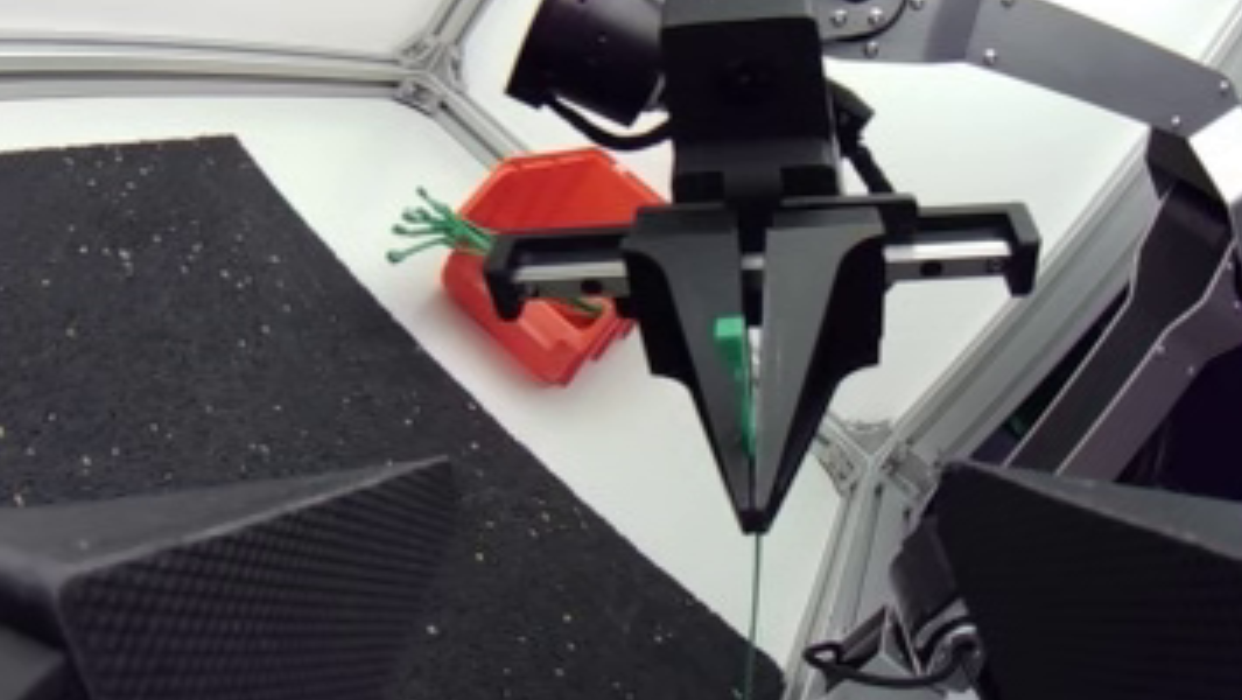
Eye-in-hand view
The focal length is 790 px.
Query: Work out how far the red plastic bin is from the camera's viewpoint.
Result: 0.777 m
